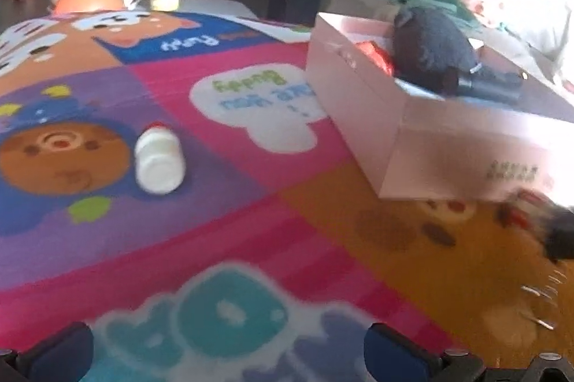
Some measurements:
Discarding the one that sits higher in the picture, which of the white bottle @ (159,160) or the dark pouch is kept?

the white bottle

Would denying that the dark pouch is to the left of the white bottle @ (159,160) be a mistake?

no

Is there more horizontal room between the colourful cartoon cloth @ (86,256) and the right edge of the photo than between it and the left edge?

yes

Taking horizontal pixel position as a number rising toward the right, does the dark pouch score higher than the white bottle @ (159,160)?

yes

